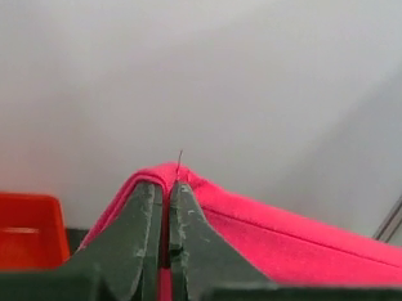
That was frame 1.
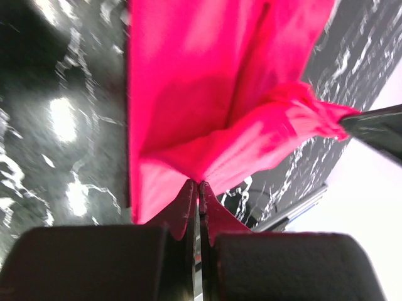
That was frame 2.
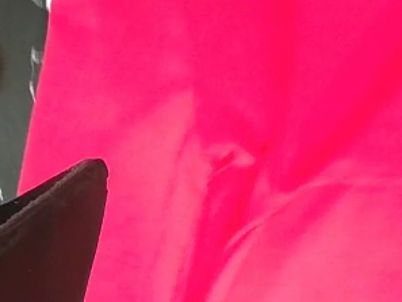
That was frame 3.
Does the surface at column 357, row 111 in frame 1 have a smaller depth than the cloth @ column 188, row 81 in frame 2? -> no
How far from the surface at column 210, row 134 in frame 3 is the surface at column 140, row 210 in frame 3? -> about 0.056 metres
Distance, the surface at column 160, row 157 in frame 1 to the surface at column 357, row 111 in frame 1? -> about 0.404 metres
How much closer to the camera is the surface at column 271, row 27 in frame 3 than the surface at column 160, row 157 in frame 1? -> 0.723 metres
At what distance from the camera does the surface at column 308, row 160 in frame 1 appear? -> about 1.059 metres
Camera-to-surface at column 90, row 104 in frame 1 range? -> about 0.843 metres
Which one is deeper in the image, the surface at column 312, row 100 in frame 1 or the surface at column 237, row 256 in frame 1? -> the surface at column 312, row 100 in frame 1
